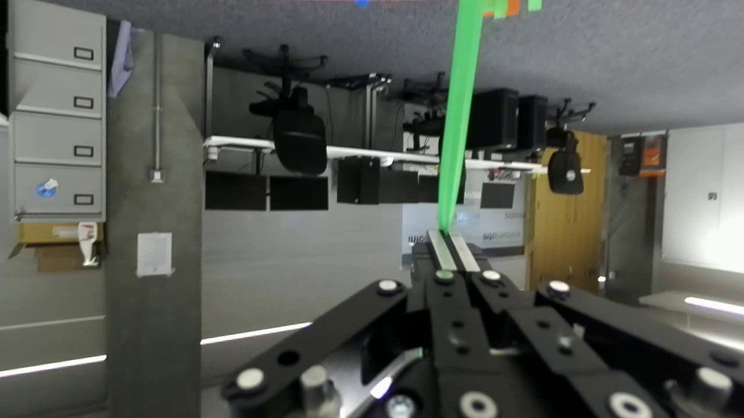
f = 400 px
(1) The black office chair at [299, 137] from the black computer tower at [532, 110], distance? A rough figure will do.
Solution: 2447 millimetres
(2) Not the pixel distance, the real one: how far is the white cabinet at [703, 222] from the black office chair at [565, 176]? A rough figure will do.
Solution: 2744 millimetres
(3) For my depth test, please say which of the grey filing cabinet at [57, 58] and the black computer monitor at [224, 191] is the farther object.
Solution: The black computer monitor
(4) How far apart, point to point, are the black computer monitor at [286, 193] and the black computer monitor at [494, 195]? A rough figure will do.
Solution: 2756 millimetres
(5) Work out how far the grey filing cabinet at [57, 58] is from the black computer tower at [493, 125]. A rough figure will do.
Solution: 3407 millimetres
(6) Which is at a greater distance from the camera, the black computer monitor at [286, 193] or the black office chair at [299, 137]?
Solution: The black computer monitor
